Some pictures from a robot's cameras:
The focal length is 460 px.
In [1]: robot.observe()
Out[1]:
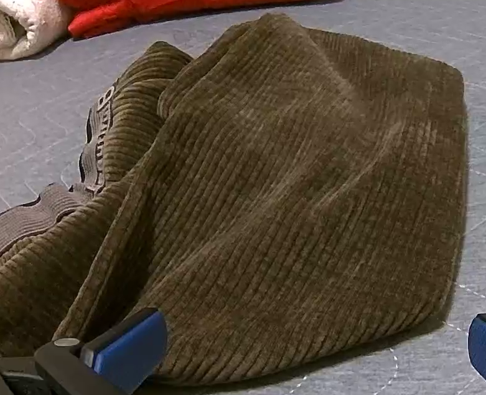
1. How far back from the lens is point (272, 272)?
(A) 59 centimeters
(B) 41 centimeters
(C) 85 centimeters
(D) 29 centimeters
(D)
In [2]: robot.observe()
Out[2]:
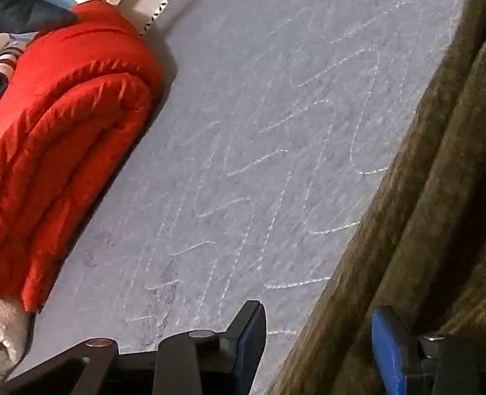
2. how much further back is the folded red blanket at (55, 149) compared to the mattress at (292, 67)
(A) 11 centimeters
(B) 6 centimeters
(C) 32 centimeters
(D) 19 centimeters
(C)
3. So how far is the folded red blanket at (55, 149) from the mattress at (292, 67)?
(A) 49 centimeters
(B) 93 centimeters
(A)
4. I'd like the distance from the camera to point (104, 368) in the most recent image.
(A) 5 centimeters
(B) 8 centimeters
(B)
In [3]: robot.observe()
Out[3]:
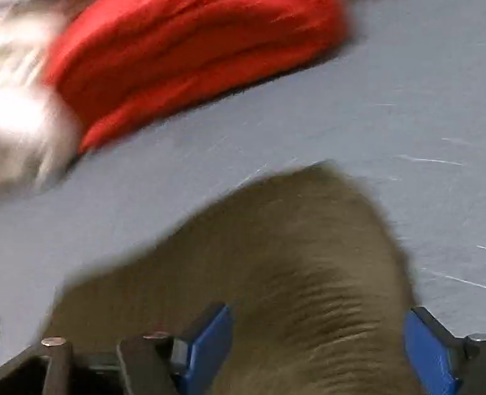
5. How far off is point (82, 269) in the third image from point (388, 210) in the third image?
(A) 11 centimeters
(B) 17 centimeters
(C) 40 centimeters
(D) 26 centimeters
(C)
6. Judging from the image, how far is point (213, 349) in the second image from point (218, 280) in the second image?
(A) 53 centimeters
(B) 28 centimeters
(B)
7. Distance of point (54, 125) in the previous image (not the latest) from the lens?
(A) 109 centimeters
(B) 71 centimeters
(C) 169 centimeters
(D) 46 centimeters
(B)
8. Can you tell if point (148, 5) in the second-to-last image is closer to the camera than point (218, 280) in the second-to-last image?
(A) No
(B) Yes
(A)
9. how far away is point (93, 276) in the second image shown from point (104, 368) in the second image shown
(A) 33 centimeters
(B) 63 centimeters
(B)
